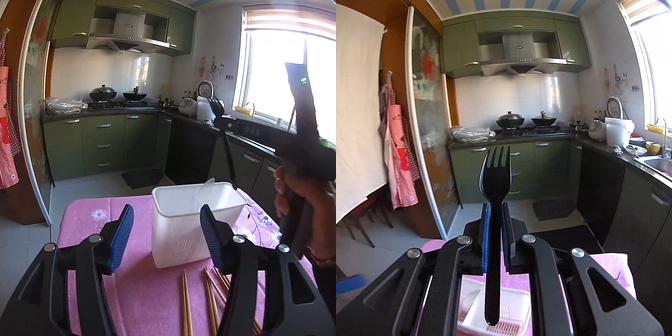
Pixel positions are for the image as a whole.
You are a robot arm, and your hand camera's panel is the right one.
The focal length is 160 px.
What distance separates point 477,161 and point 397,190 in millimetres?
875

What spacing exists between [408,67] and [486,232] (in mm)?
1196

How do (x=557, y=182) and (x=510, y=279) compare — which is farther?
(x=557, y=182)

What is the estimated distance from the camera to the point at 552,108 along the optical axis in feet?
6.502

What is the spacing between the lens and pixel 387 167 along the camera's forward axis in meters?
0.995

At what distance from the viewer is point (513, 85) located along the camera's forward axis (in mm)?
1874

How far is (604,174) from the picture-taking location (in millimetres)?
990

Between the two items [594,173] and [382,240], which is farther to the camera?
[382,240]

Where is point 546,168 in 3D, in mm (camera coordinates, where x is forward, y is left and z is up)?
(1682, -460, -6)

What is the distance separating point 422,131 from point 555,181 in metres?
1.439

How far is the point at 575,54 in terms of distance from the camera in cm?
138.4

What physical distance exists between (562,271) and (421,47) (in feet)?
5.242

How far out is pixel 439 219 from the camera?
120.2 centimetres

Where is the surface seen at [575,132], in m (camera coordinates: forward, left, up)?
(1.640, -0.809, 0.396)

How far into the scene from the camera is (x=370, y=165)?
0.803 meters

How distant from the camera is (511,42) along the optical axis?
142.1 centimetres

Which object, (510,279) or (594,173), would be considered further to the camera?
(594,173)
